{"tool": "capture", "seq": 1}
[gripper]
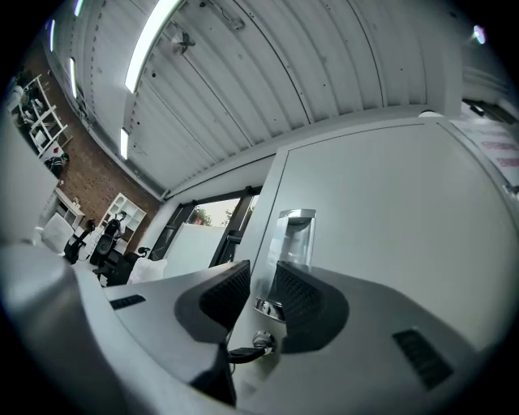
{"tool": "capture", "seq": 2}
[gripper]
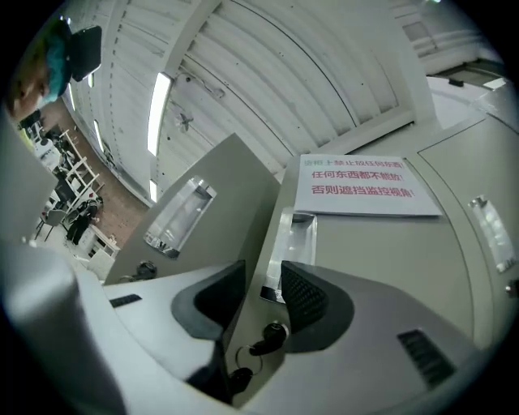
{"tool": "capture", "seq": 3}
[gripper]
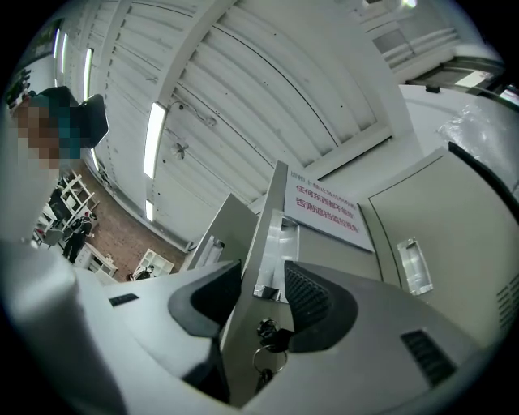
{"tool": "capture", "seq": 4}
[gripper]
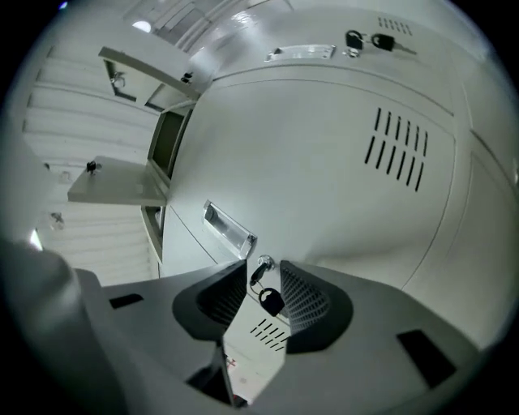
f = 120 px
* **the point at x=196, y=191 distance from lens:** 20.9 cm.
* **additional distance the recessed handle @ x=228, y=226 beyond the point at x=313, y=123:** 5.8 cm.
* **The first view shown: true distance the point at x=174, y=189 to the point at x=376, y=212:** 430.7 cm.
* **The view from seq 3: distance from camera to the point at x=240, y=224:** 35.6 cm.
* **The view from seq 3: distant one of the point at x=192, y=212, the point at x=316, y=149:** The point at x=192, y=212.
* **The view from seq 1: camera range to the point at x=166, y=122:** 142.8 cm.
